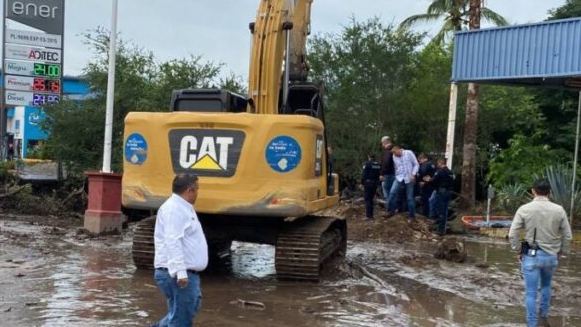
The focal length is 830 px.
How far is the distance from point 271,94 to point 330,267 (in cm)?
279

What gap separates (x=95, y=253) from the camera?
13264mm

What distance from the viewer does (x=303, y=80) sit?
12980 millimetres

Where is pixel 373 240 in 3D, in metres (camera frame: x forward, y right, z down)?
(17.06, 1.68, 1.58)

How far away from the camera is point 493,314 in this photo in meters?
9.71

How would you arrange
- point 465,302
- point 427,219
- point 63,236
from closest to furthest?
point 465,302
point 63,236
point 427,219

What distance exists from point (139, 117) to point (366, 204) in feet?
30.8

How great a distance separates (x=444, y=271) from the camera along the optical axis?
1306 centimetres

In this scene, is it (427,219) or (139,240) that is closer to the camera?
(139,240)

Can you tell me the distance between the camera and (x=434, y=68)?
88.0 feet

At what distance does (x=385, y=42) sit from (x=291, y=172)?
1482 cm

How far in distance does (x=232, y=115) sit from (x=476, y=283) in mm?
4336

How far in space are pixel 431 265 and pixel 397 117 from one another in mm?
11729

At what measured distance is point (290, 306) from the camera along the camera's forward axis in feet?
31.0

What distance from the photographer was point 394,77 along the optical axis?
81.0ft

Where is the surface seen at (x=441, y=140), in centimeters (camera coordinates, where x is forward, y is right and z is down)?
(2629, 465, -70)

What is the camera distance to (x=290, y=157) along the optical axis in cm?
1051

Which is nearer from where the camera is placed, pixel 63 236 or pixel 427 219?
pixel 63 236

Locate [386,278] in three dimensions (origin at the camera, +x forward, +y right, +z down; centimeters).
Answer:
(1214, 139, 167)

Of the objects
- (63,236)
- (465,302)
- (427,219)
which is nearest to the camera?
(465,302)

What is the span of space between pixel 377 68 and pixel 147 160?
14.6m

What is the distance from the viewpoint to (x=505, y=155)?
26.2m

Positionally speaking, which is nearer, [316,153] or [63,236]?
[316,153]
